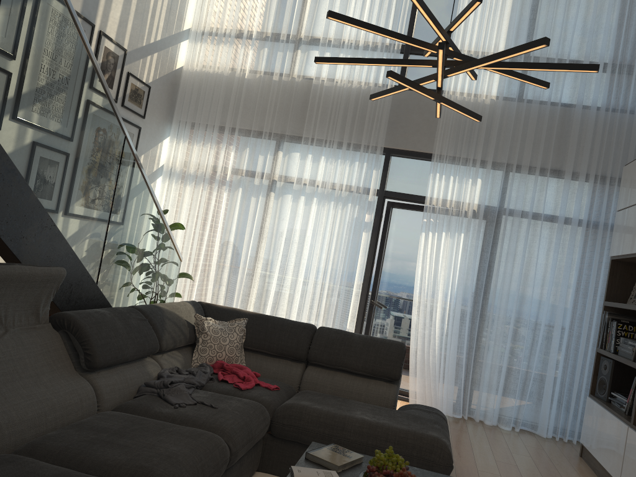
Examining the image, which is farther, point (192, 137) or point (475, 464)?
point (192, 137)

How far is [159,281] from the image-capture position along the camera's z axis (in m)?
3.98

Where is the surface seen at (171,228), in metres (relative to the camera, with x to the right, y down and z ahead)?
(-1.48, -0.10, 5.57)

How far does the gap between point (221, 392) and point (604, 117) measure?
170 inches

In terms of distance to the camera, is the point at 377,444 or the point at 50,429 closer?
the point at 50,429

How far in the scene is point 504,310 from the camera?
5.10 metres

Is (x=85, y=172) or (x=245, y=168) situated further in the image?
(x=245, y=168)

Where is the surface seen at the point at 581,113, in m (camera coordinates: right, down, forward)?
(2.45, -1.16, 5.13)

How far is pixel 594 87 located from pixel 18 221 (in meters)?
4.87

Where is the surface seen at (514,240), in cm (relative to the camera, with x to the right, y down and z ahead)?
(183, 2, 512)

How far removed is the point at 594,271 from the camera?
4983 millimetres

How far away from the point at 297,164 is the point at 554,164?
2.53m

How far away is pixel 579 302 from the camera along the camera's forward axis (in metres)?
5.02

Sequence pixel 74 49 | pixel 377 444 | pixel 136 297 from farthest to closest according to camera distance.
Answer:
pixel 136 297
pixel 377 444
pixel 74 49

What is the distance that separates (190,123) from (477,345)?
3719 millimetres

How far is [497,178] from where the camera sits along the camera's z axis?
5.18 meters

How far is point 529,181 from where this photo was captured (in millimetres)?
5190

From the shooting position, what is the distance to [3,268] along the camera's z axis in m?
2.25

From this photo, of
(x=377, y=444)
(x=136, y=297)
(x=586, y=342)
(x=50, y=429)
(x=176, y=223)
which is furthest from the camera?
(x=176, y=223)

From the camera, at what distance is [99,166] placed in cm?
307

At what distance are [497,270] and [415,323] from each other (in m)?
0.90

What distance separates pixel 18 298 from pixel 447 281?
3.75m

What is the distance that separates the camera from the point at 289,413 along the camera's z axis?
3.06 m
